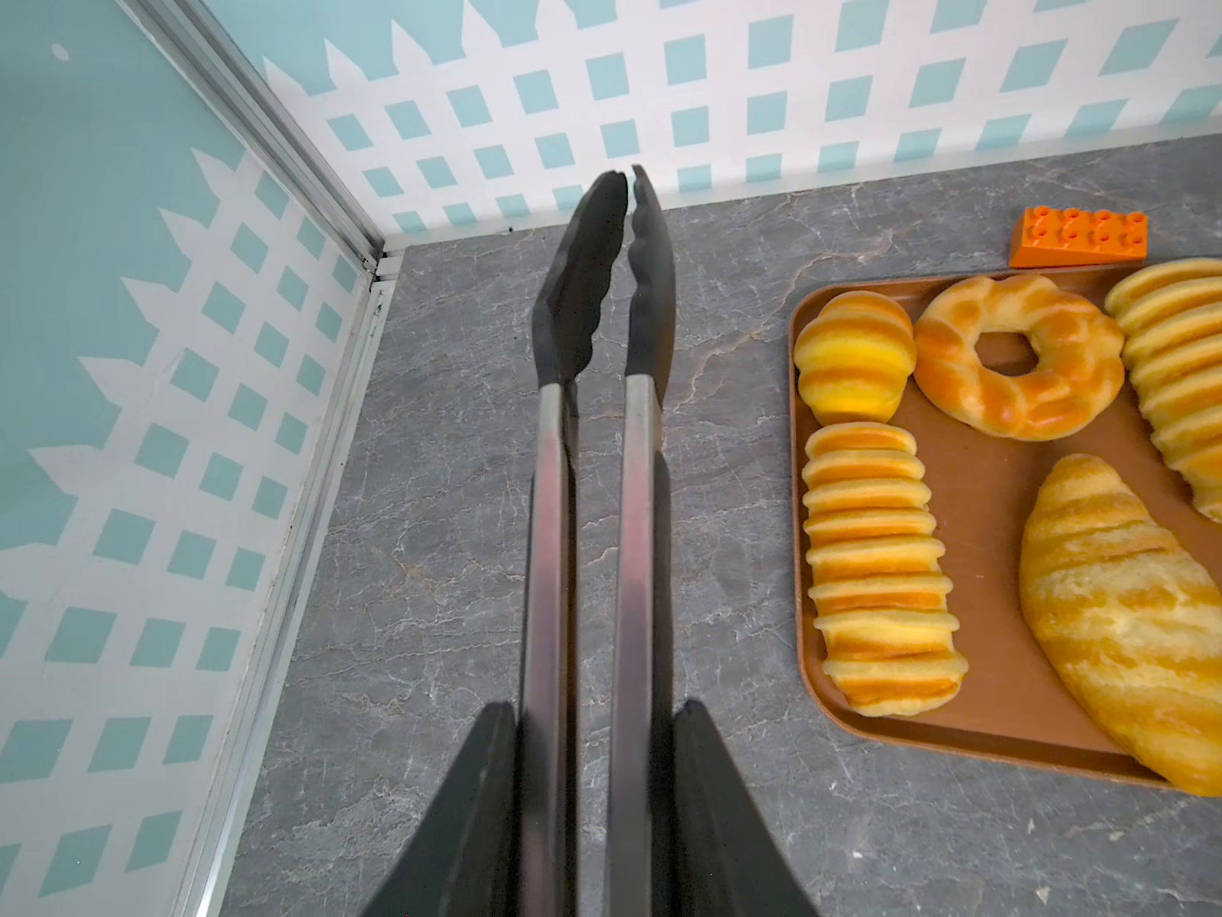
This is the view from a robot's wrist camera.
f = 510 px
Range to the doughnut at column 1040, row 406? Depth: 28.7 centimeters.
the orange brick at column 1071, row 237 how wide 3.5 centimeters wide.
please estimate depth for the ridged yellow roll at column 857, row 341 Roughly 30.5 centimeters from the viewpoint.
